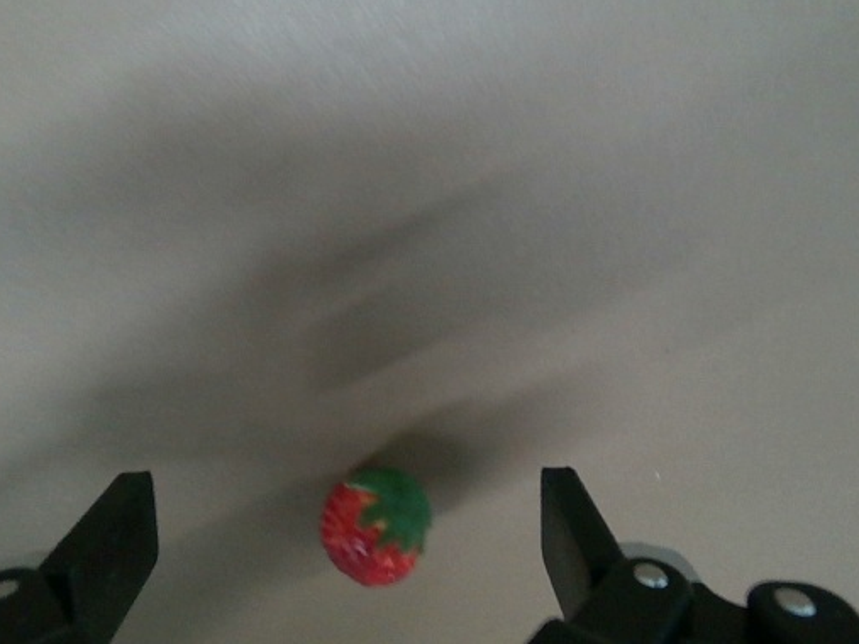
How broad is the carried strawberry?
In reality, the carried strawberry is 3.1 centimetres wide.
